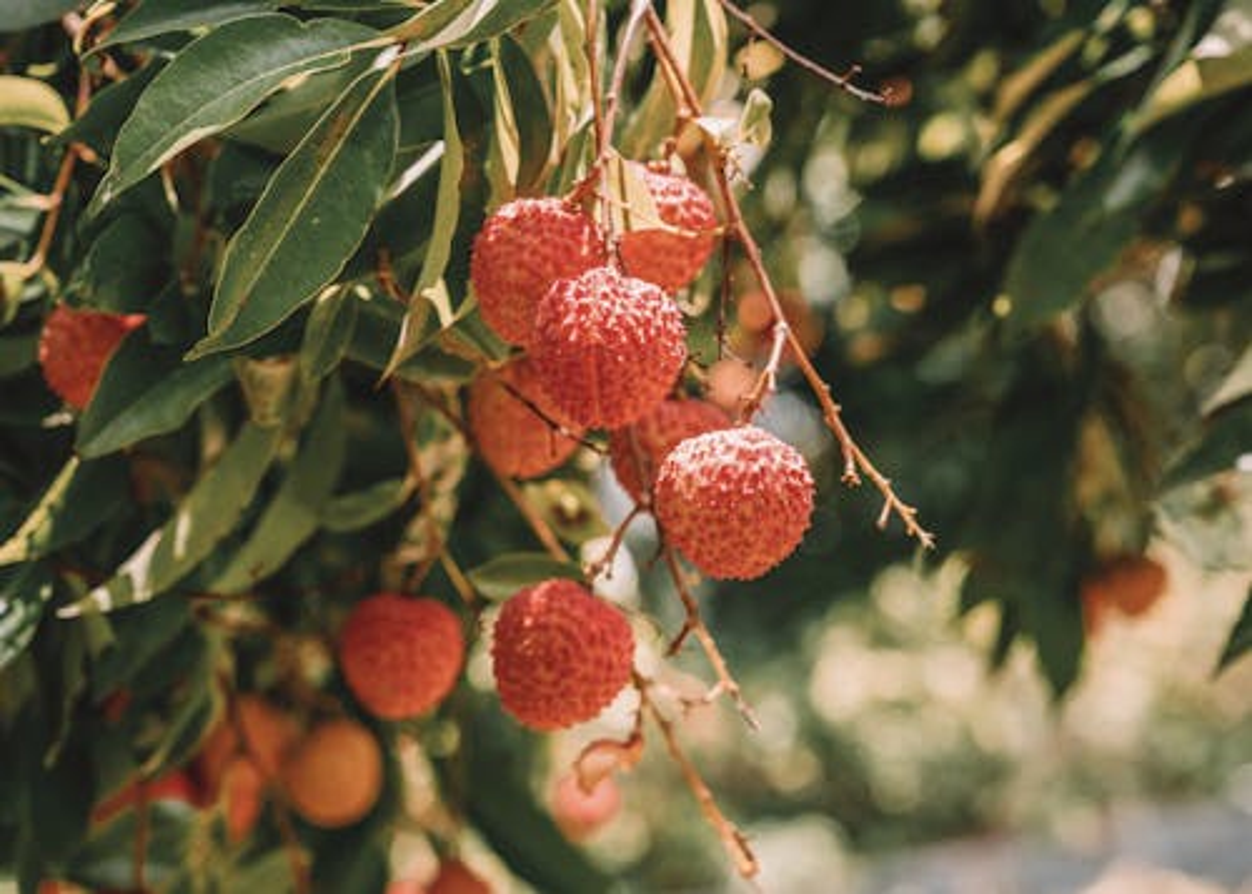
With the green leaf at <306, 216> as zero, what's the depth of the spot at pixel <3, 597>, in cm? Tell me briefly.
9.2 centimetres farther.

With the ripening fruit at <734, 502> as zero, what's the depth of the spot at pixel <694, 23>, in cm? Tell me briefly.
7.0 centimetres farther.

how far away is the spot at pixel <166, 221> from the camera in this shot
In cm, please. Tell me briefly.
Looks like 51.2 centimetres.

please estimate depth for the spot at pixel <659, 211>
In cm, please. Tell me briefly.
Maybe 46.5 centimetres.

